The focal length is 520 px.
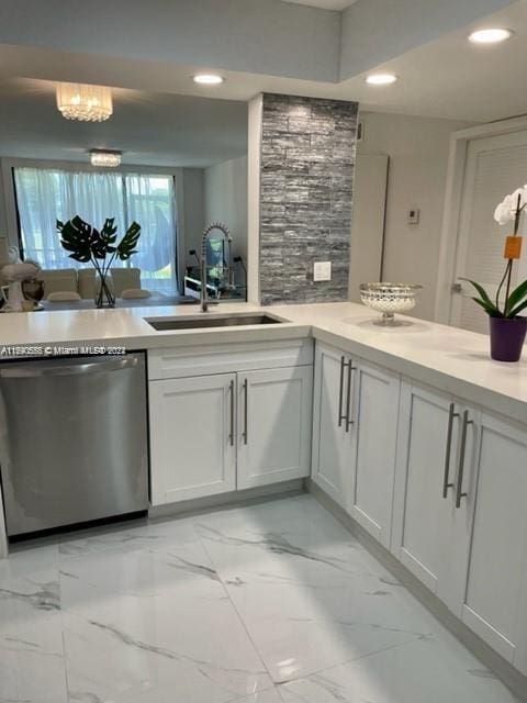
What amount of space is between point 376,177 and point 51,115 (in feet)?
10.3

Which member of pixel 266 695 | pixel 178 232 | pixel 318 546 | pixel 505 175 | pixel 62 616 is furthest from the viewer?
pixel 178 232

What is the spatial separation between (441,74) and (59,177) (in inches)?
290

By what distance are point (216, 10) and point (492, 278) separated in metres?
2.35

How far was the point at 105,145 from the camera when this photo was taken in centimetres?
668

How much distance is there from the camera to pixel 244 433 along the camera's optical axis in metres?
2.36

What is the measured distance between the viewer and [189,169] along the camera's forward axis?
912cm

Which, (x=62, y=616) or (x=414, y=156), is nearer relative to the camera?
(x=62, y=616)

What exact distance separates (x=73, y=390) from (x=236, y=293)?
4.13m

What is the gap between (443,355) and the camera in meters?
1.79

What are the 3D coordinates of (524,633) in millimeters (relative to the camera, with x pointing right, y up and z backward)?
(681, -735, -1370)

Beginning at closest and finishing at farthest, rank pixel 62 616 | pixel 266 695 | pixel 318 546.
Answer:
pixel 266 695
pixel 62 616
pixel 318 546

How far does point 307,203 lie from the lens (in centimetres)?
284

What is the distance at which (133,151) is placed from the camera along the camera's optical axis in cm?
712

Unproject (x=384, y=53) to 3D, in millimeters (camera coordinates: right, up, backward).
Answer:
(490, 1203, -2119)

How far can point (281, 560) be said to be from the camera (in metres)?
2.08

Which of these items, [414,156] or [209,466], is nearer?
[209,466]

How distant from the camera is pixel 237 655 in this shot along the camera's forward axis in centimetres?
161

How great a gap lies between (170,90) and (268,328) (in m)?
1.34

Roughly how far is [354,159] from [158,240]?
21.9ft

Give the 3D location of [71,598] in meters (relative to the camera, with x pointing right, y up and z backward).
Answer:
(-0.68, -0.87, -1.85)

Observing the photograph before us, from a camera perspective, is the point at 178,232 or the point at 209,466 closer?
the point at 209,466

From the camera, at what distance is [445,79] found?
2334 millimetres
